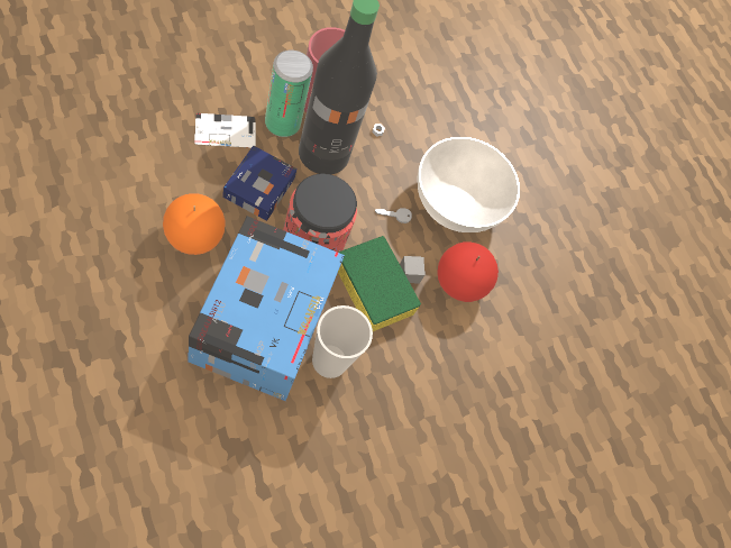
What's the camera's distance to the sponge at <377, 283> in mm? Answer: About 1040 mm.
How far off is the cup at <340, 338> from whoever took this picture in mm? Answer: About 1003 mm.
Give an estimate of the distance between the bowl at <467, 184> and the box at <259, 183>. Report lengths in mm. Answer: About 311 mm.
Estimate depth: the box at <259, 183>. Report lengths in mm. Answer: About 1076 mm.
